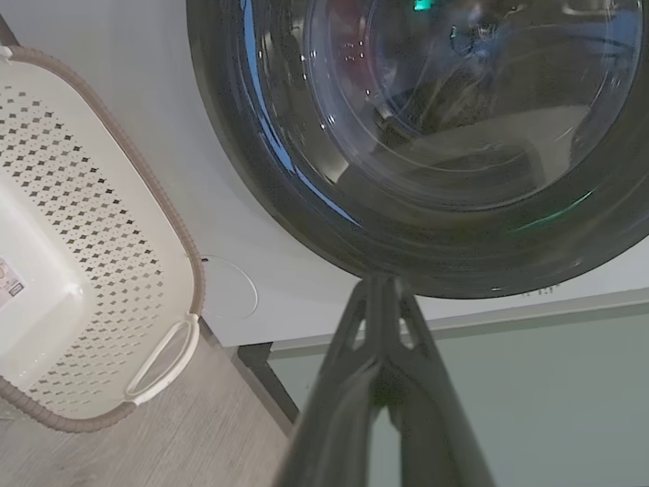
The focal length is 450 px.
Input: What depth does the camera see the point at <643, 47> at (cm)? Tell me briefly.
Output: 34 cm.
Input: What's the camera depth reading for the point at <519, 169> (cm)? Tell me briefly.
Output: Maybe 43 cm.
Input: Tell me the distance from the viewpoint to the point at <5, 26>. (in cm) Answer in a sentence.
Output: I'd say 53 cm.
Input: please estimate depth for the point at <363, 46>
(in cm) Tell me briefly.
Output: Roughly 44 cm.
Input: What's the camera's distance to the point at <617, 299> (cm)? Answer in a sentence.
Output: That's 49 cm.
Input: How far is the point at <589, 106> from where the picture was taken (cm)? Answer in a sentence.
Output: It's about 38 cm away.
Input: What's the z-distance of the point at <74, 247> from the camera (cm)? Answer in a sentence.
Output: I'd say 55 cm.
